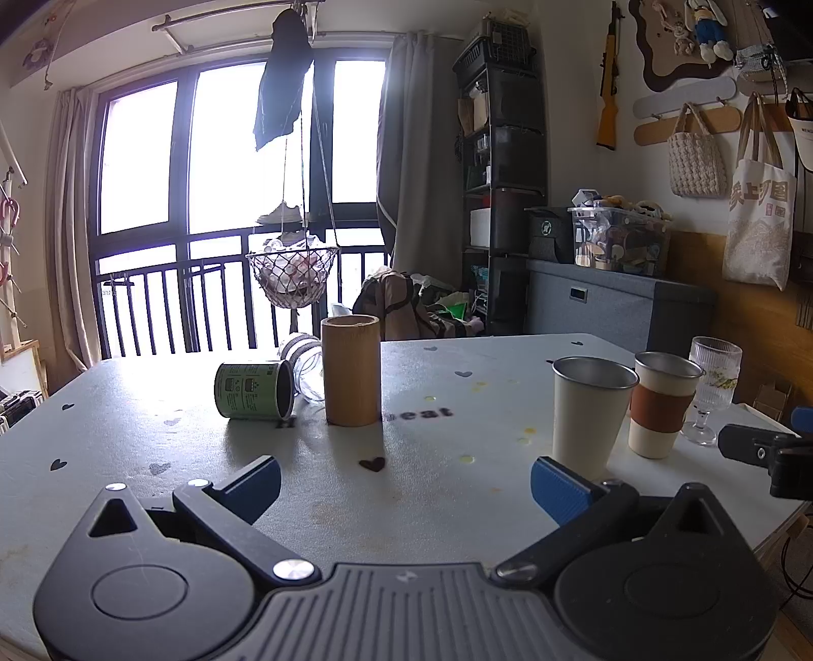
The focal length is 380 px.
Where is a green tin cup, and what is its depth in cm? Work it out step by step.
Location: (258, 391)
Edges: (254, 363), (254, 419)
Size in the image = 419 - 363 = 56 px
Physical size ~ 6.5 cm
Depth = focal length * physical size / size in the image = 380 * 6.5 / 56 = 44.1 cm
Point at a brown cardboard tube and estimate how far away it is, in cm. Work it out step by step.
Location: (351, 340)
Edges: (323, 372), (380, 369)
Size in the image = sqrt((380 - 323)**2 + (372 - 369)**2) = 57 px
Physical size ~ 6.5 cm
Depth = focal length * physical size / size in the image = 380 * 6.5 / 57 = 43.3 cm
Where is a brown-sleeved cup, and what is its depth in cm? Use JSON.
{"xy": [664, 391], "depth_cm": 31.5}
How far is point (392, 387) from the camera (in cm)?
55.1
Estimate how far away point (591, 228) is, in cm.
109.1
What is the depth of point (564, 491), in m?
0.11
